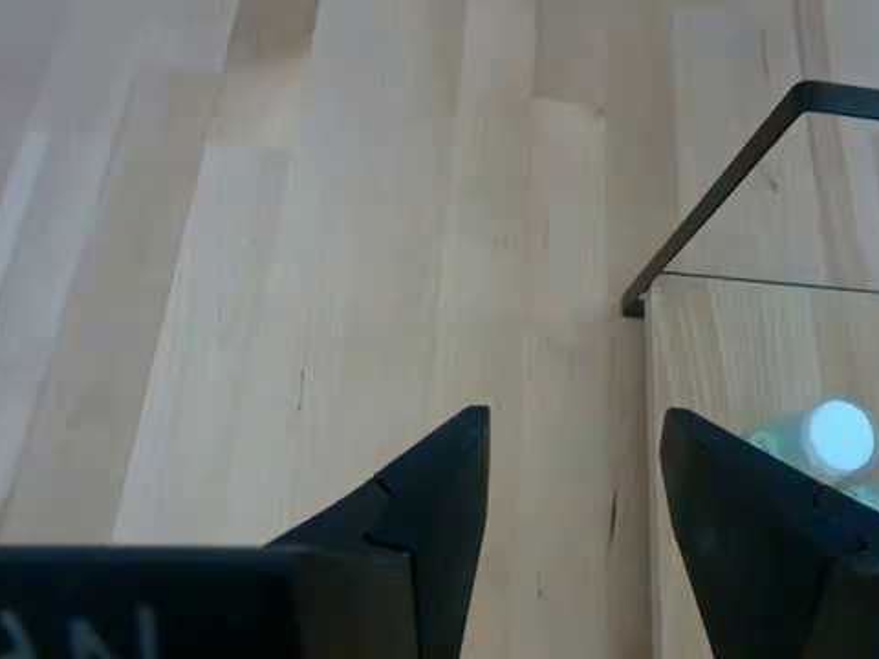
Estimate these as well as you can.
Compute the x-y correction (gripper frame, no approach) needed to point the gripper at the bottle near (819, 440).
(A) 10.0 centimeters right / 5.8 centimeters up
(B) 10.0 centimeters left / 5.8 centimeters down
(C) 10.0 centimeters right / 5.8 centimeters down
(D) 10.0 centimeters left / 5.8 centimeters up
(C) 10.0 centimeters right / 5.8 centimeters down
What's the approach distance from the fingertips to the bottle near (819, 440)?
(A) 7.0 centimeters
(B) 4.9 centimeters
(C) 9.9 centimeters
(C) 9.9 centimeters
